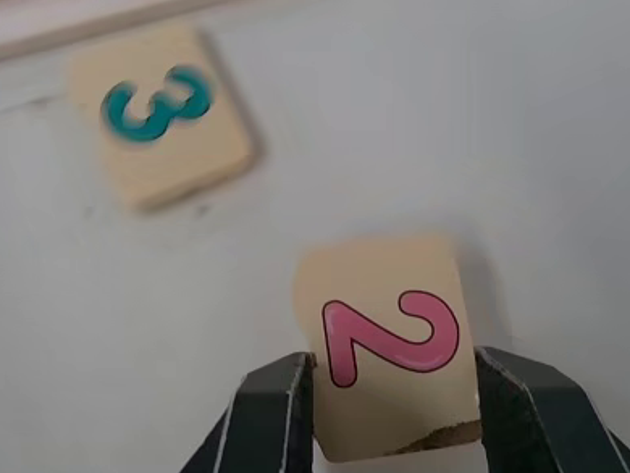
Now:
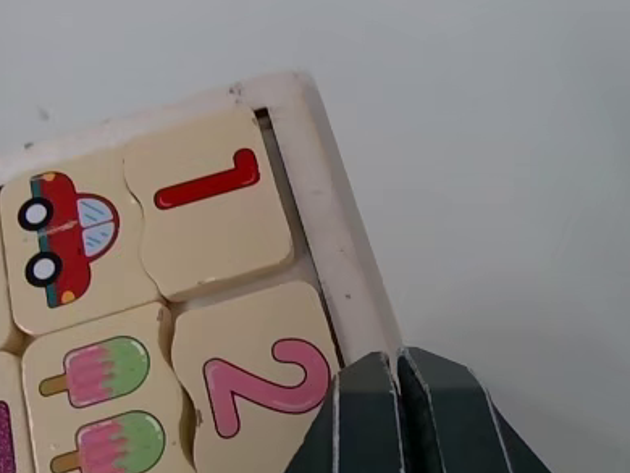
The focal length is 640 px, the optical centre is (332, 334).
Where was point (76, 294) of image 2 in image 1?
out of view
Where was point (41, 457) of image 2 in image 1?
out of view
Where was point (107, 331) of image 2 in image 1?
out of view
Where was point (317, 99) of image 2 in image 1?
out of view
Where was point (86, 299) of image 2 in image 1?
out of view
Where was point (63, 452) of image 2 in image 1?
out of view
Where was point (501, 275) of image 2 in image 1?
out of view
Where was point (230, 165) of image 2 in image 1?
out of view
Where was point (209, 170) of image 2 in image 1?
out of view
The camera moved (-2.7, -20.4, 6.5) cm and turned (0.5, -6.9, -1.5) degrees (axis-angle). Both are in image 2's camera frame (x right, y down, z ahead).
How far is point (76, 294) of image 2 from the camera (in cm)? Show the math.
In image 1: out of view, so can't triangulate
Estimated depth ≈ 11.9 cm
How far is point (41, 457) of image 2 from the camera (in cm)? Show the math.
In image 1: out of view, so can't triangulate
Estimated depth ≈ 11.0 cm
